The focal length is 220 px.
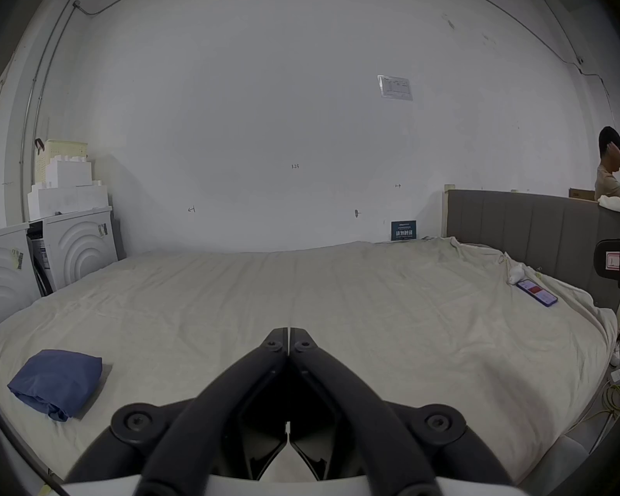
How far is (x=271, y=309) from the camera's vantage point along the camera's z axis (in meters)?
0.574

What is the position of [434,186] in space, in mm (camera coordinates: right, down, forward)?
(805, -378, 1239)

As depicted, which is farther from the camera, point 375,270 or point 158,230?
point 158,230

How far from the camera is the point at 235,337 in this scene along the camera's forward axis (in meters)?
0.447

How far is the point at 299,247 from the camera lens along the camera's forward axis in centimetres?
127.6

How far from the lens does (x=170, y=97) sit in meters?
0.985

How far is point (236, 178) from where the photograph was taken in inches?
45.62

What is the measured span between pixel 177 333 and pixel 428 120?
1642mm

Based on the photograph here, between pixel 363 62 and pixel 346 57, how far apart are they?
0.373 feet

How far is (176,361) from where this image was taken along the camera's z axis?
351 mm

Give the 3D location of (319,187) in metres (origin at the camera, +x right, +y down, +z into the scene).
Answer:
(0.055, -0.339, 1.203)

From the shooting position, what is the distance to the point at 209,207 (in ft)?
3.894

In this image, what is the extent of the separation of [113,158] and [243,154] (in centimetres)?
100.8

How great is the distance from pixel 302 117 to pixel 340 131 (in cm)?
23.3

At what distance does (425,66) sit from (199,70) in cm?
150.7

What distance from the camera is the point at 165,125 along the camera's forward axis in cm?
103.2

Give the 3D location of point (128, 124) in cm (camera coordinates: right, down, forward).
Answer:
(-122.7, -83.9, 99.1)

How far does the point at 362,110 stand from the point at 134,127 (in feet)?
4.899

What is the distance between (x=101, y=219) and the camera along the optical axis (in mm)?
925

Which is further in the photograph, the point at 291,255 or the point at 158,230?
the point at 158,230

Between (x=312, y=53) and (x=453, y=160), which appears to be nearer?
(x=312, y=53)
